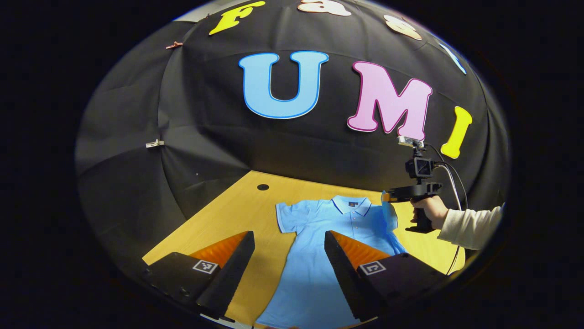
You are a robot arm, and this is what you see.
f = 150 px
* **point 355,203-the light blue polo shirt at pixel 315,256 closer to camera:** the light blue polo shirt at pixel 315,256
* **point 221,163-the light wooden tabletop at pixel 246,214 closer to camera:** the light wooden tabletop at pixel 246,214
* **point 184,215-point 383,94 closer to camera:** point 383,94
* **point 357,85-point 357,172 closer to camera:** point 357,85
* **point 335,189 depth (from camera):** 65.6 cm
